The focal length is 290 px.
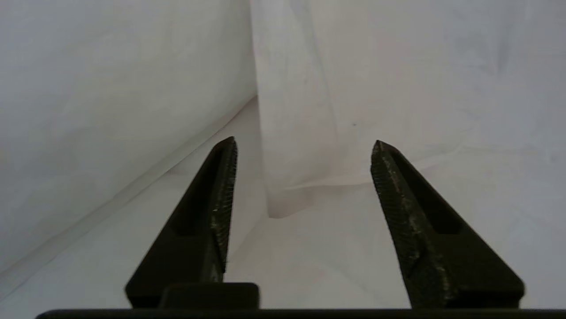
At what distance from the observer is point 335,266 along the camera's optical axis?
0.732ft

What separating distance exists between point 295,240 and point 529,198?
21.6 cm

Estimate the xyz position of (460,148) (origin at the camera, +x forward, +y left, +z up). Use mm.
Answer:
(280, -177, 11)

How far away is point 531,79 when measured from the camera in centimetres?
32.9

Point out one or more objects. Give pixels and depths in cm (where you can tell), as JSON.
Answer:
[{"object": "sheet", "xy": [309, 266], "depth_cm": 22.3}, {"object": "duvet", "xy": [309, 110]}]

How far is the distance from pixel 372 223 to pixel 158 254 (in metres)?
0.202

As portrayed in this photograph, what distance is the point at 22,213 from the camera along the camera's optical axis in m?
0.169

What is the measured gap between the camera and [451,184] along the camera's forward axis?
0.850 feet

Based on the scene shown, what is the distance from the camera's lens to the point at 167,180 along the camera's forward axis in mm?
259

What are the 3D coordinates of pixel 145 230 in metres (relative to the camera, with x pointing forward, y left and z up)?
(0.240, 0.115, -0.060)

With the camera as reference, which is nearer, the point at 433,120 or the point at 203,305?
the point at 203,305

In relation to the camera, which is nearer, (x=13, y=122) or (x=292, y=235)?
(x=13, y=122)

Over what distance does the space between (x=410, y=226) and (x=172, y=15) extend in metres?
0.198

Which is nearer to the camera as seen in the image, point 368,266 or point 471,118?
point 368,266

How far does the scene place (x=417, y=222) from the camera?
81 millimetres

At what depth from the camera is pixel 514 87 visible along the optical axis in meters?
0.322

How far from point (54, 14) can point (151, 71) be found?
0.197 feet

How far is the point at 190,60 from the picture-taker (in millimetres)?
203
